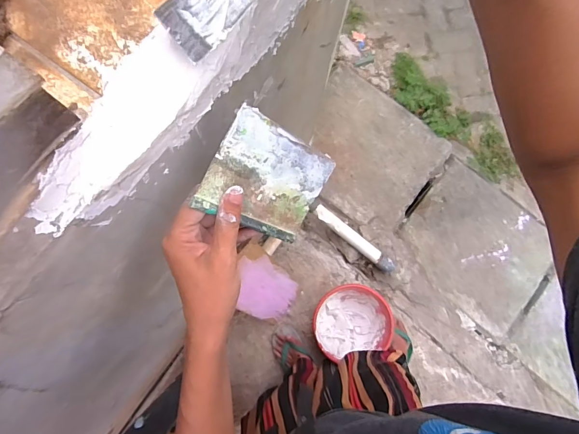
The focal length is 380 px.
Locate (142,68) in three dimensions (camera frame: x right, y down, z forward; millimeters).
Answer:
(-94, -95, 241)

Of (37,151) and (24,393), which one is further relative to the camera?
(24,393)

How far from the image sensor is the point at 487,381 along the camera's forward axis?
4.404ft

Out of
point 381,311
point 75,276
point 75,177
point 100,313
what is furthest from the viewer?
point 381,311

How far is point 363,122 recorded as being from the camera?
4.622 feet

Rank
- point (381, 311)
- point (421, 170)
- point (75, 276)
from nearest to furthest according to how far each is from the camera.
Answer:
1. point (75, 276)
2. point (381, 311)
3. point (421, 170)

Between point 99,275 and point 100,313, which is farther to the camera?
point 100,313

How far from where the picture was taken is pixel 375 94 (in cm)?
141.4

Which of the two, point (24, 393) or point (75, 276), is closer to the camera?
point (75, 276)

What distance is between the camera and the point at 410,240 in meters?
1.405

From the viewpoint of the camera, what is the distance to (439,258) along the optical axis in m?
1.376

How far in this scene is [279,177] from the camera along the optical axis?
32.8 cm

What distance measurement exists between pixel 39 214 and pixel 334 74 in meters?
1.379

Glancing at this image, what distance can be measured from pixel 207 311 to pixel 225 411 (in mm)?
103

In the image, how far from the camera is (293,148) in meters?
0.322

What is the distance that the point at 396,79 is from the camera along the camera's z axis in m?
1.522

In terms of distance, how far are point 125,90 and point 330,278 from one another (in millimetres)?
1103

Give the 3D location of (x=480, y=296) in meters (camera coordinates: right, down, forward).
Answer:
(0.697, 0.290, 1.383)

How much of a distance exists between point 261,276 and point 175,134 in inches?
28.16

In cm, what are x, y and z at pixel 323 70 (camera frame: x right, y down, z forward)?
(5.1, -22.2, 57.2)

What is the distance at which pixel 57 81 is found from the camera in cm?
23.4

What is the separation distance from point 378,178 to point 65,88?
127.3 cm

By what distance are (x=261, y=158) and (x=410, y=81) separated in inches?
51.85
